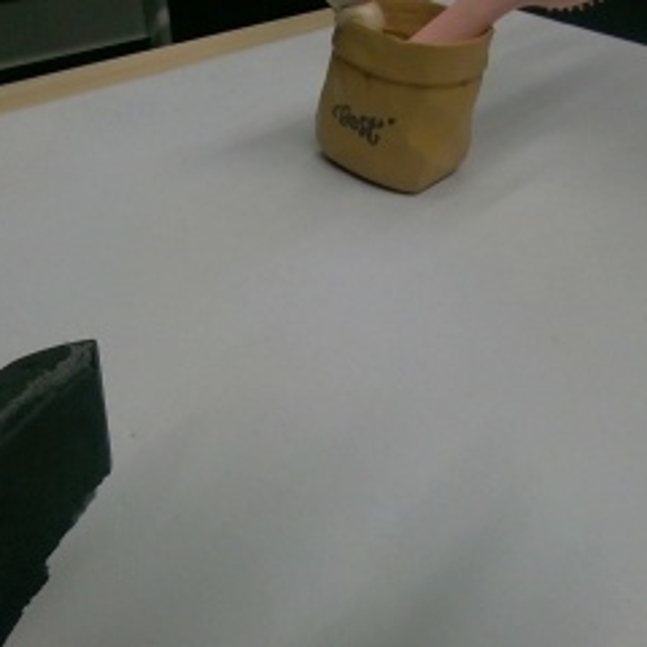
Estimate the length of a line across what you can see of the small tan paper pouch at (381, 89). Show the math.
Physical size ≈ 7.6 cm
Edge pixels: (326, 78), (472, 108)
Apparent size = √((472 − 326)² + (108 − 78)²) = 149 px
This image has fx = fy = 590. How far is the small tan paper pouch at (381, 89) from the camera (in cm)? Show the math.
Depth = focal length × physical size / apparent size = 590 × 7.6 / 149 = 30.1 cm
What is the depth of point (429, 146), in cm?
29.5
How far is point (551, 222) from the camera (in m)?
0.306
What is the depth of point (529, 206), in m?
0.317
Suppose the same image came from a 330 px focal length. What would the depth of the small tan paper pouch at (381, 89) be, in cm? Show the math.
Depth = focal length × physical size / apparent size = 330 × 7.6 / 149 = 16.8 cm
